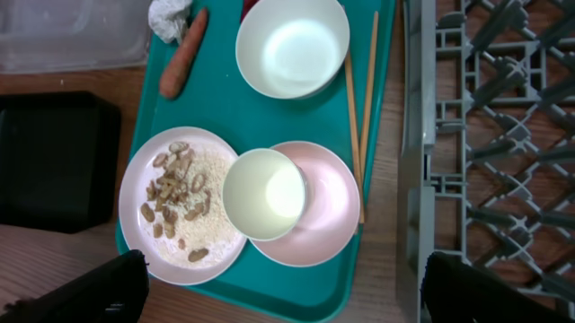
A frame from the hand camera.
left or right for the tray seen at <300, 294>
right
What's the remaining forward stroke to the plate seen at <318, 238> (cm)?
about 16.7 cm
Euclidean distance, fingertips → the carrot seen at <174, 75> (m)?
about 0.330 m
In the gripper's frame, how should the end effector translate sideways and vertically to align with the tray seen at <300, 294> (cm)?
right by 1.6 cm; down by 19.4 cm
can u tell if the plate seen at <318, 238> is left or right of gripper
right
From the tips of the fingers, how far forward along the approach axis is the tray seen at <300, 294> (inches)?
about 6.1 in
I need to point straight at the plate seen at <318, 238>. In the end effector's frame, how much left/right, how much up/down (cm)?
right by 3.3 cm; down by 12.6 cm
